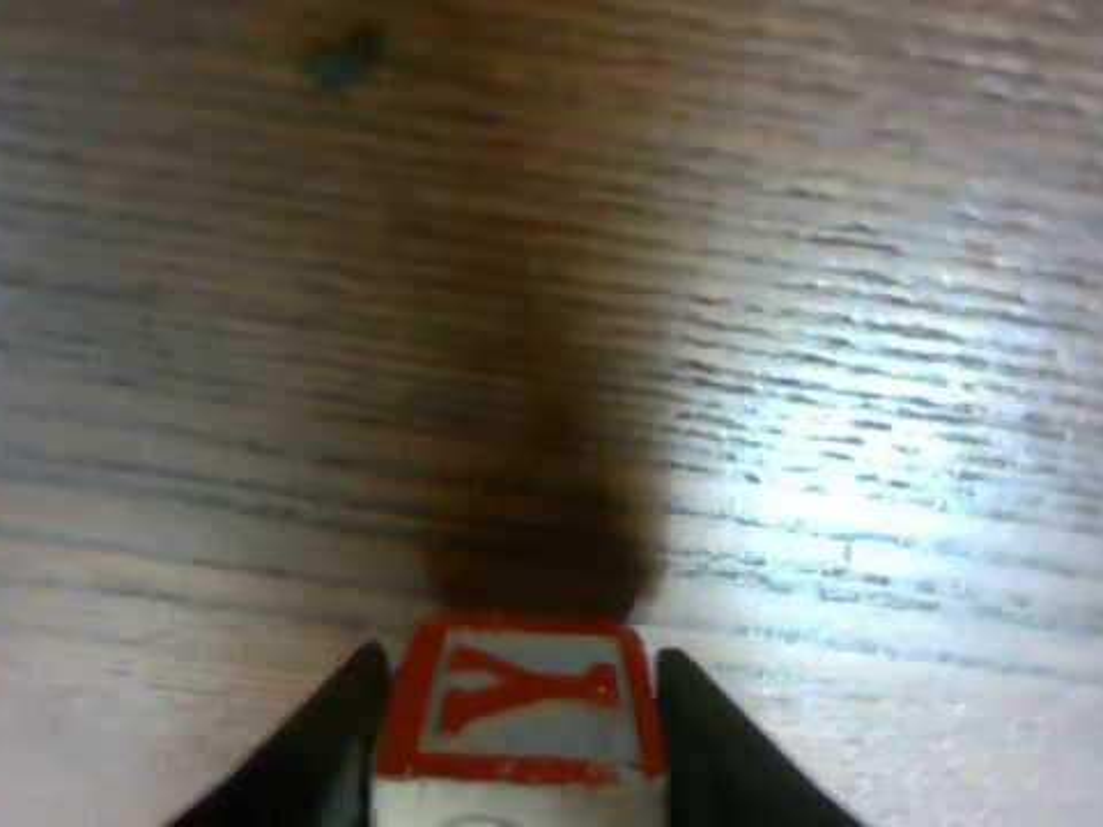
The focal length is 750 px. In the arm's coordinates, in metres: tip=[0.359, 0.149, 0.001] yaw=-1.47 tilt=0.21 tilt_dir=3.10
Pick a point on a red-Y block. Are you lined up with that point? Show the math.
Red-Y block: pixel (520, 699)
Going straight down, the gripper lands at: (518, 626)
Error right in the image ≈ 0.001 m
Error up in the image ≈ 0.017 m (as if seen from straight overhead; perspective puts the point's pixel below the landing spot)
Image right, in the arm's axes = (cos(yaw), sin(yaw)) = (cos(-1.47), sin(-1.47)) = (0.101, -0.995)
Image up, in the arm's axes = (-sin(yaw), cos(yaw)) = (0.995, 0.101)
Move = error right × image right + error up × image up = 0.001 × (0.101, -0.995) + 0.017 × (0.995, 0.101) = (0.017, 0.001) m
Goal = tip + move = (0.359, 0.149) + (0.017, 0.001) = (0.376, 0.150) m
Length of the move = √(0.017² + 0.001²) = 0.017 m
Lined up (within 0.02 m)? 0.017 < 0.02, so yes
